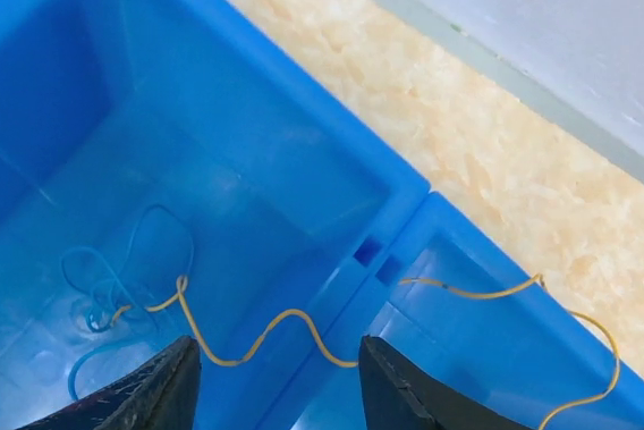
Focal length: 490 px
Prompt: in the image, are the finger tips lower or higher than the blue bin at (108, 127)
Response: Lower

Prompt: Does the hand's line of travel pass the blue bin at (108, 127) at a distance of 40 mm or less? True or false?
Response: False

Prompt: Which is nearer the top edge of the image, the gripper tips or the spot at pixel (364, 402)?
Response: The gripper tips

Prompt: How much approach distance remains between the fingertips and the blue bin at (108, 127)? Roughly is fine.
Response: ~15 cm

